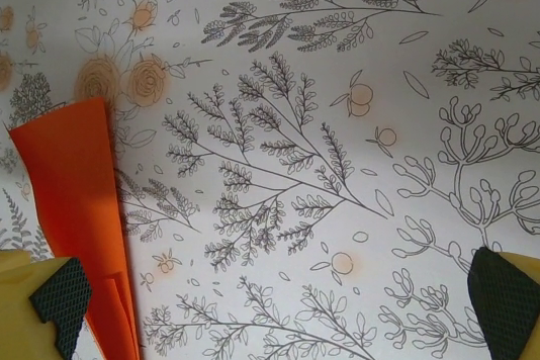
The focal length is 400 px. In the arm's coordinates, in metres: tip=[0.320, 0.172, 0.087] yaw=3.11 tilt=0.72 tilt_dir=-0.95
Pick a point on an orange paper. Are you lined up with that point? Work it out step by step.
Orange paper: pixel (63, 146)
Spot straight below the gripper: (365, 228)
Error right in the image: about -0.179 m
Error up in the image: about 0.040 m
Image right, in the arm's axes = (cos(yaw), sin(yaw)) = (cos(3.11), sin(3.11)) = (-1.000, 0.032)
Image up, in the arm's axes = (-sin(yaw), cos(yaw)) = (-0.032, -1.000)
Move = error right * image right + error up * image up = -0.179 * (-1.000, 0.032) + 0.040 * (-0.032, -1.000) = (0.178, -0.046) m
New position = tip + move = (0.320, 0.172) + (0.178, -0.046) = (0.498, 0.126) m
Length of the move = sqrt(0.178^2 + (-0.046)^2) = 0.184 m
Lined up (within 0.02 m)? 0.184 >= 0.02, so no
